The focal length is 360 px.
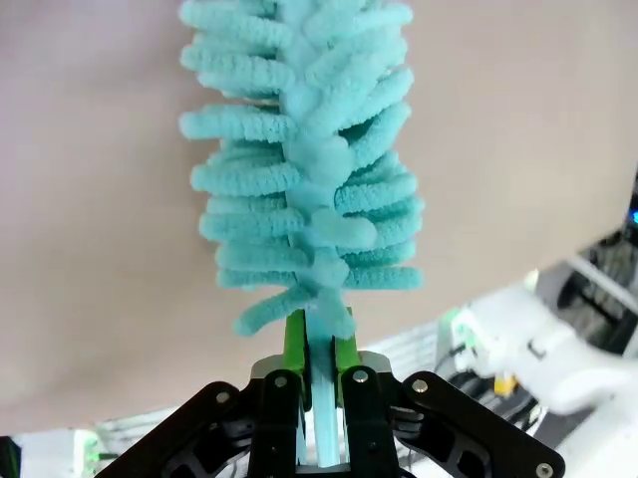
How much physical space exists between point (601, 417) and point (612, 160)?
337 mm

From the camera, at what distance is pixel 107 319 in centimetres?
24.3

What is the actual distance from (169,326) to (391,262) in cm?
20.9

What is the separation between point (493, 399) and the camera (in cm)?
73.2

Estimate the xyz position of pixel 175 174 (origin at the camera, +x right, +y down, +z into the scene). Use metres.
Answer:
(-0.092, -0.044, 0.214)

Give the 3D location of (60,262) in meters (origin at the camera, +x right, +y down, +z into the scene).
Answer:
(-0.185, 0.012, 0.210)

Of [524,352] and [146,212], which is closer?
[146,212]

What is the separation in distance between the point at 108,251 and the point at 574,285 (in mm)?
2754

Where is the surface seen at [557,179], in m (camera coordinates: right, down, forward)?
(0.255, -0.070, 0.328)

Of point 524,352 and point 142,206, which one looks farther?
point 524,352

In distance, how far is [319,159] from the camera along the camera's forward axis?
0.331 ft

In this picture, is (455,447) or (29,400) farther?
(29,400)

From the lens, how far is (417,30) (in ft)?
0.70

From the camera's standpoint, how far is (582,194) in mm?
356

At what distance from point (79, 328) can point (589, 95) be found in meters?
0.54

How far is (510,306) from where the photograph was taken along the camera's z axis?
51.3 cm

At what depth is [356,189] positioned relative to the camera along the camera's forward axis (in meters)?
0.11

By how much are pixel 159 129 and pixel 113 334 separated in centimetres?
16.6

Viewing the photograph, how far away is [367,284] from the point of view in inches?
4.77

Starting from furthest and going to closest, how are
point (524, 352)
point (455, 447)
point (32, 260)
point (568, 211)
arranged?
point (524, 352) → point (568, 211) → point (32, 260) → point (455, 447)

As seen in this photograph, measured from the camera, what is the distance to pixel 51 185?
0.19m

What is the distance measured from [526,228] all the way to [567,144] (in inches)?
4.05

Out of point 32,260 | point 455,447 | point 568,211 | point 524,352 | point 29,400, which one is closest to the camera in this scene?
point 455,447
